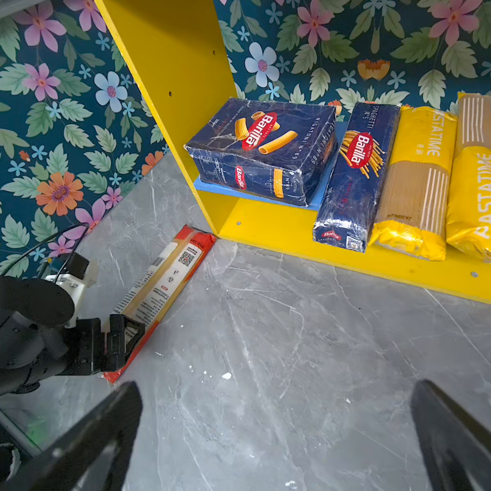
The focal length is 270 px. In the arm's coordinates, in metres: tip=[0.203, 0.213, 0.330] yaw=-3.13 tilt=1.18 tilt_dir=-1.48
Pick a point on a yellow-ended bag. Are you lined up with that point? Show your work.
Yellow-ended bag: pixel (410, 213)
Going straight down, the gripper lands at: (324, 460)
Gap right in the picture ≈ 0.131 m
Gap up in the picture ≈ 0.196 m
Picture right, in the arm's axes = (cos(yaw), sin(yaw)) = (cos(-3.13), sin(-3.13)) = (-1.000, -0.012)
Picture up, in the arm's axes = (-sin(yaw), cos(yaw)) = (0.012, -1.000)
Move = gap right × picture right + gap up × picture up = 0.131 × (-1.000, -0.012) + 0.196 × (0.012, -1.000) = (-0.129, -0.198) m
New position = tip + move = (0.203, 0.213) + (-0.129, -0.198) = (0.074, 0.015) m
Distance to move = √((-0.129)² + (-0.198)²) = 0.236 m
Lined up (within 0.02 m)? 0.236 ≥ 0.02, so no
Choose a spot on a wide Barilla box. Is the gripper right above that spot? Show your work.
Wide Barilla box: pixel (263, 147)
Going straight down, the gripper lands at: (324, 460)
Gap right in the picture ≈ -0.034 m
Gap up in the picture ≈ 0.320 m
Picture right, in the arm's axes = (cos(yaw), sin(yaw)) = (cos(-3.13), sin(-3.13)) = (-1.000, -0.012)
Picture up, in the arm's axes = (-sin(yaw), cos(yaw)) = (0.012, -1.000)
Move = gap right × picture right + gap up × picture up = -0.034 × (-1.000, -0.012) + 0.320 × (0.012, -1.000) = (0.038, -0.320) m
New position = tip + move = (0.203, 0.213) + (0.038, -0.320) = (0.241, -0.107) m
Distance to move = √(0.038² + (-0.320)²) = 0.322 m
Lined up (within 0.02 m)? 0.322 ≥ 0.02, so no
